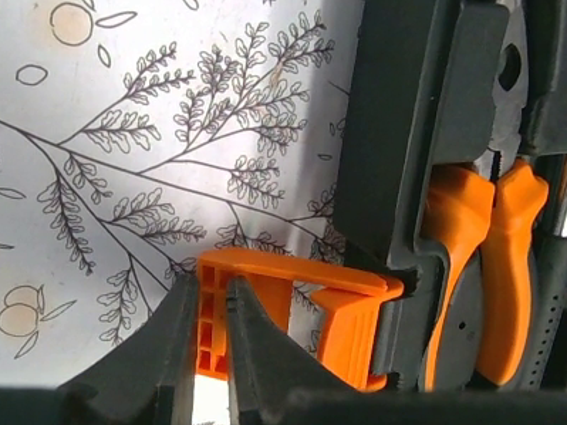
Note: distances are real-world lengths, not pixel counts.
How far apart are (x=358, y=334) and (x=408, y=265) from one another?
0.022 metres

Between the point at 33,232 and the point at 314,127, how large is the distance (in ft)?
0.260

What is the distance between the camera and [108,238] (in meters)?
0.132

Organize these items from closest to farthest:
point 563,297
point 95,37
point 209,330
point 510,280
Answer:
point 95,37
point 209,330
point 510,280
point 563,297

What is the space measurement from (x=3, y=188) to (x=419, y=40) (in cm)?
10.1

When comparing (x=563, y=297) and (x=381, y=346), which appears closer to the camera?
(x=381, y=346)

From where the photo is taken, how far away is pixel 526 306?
18.6 centimetres

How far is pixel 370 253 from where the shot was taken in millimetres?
147

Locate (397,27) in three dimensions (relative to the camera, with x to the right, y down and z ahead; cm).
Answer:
(2.8, -4.5, 14.0)

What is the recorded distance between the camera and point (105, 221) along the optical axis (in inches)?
5.14

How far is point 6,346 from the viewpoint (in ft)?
0.412

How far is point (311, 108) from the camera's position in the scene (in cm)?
15.3

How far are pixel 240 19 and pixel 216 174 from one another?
0.039 m

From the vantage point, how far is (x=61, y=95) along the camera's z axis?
11.7cm

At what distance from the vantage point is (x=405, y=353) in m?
0.157

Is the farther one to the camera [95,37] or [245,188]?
[245,188]

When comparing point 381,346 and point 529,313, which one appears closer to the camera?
point 381,346

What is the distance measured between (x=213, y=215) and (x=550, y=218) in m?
0.120

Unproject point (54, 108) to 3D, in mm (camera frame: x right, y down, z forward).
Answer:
(-50, -23, 117)

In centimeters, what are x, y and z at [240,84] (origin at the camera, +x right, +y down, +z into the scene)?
(-1.1, -3.2, 14.0)

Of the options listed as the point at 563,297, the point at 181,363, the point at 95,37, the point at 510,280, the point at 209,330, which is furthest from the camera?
the point at 563,297

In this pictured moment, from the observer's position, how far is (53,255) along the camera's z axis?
0.413 ft

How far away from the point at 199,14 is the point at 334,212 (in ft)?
0.213
